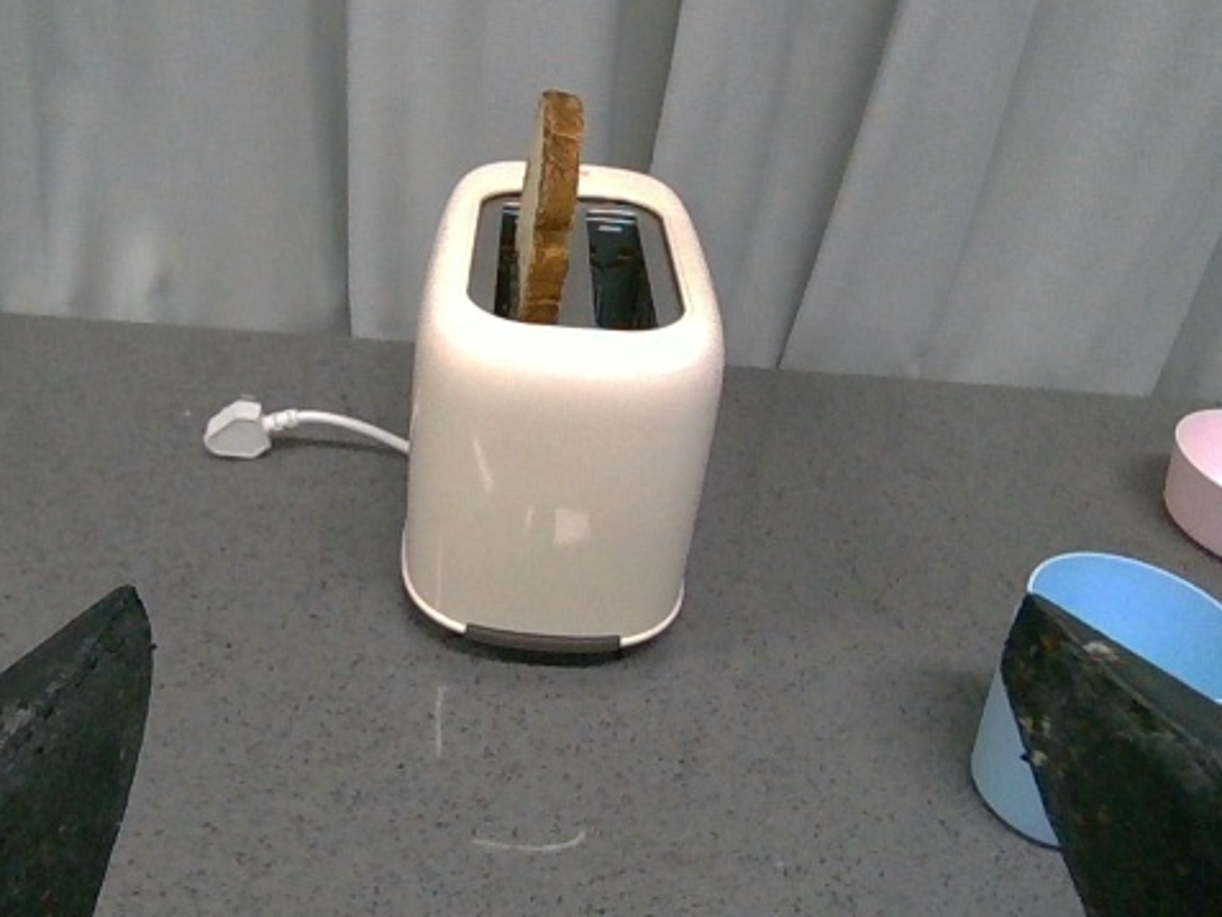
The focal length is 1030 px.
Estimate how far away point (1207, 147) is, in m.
0.623
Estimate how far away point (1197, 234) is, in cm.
65.4
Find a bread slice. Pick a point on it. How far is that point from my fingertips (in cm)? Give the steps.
Where the fingertips would meet: pixel (578, 626), depth ≈ 10.2 cm
Bread slice: pixel (559, 131), depth ≈ 40.0 cm
Forward = object depth − fingertip depth = 40.0 − 10.2 = 29.8 cm
Right of the fingertips ≈ 2.3 cm
Down from the fingertips ≈ -13.9 cm
Total distance = √(forward² + right² + down²) = √(29.8² + 2.3² + (-13.9)²) = 33.0 cm
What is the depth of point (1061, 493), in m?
0.624
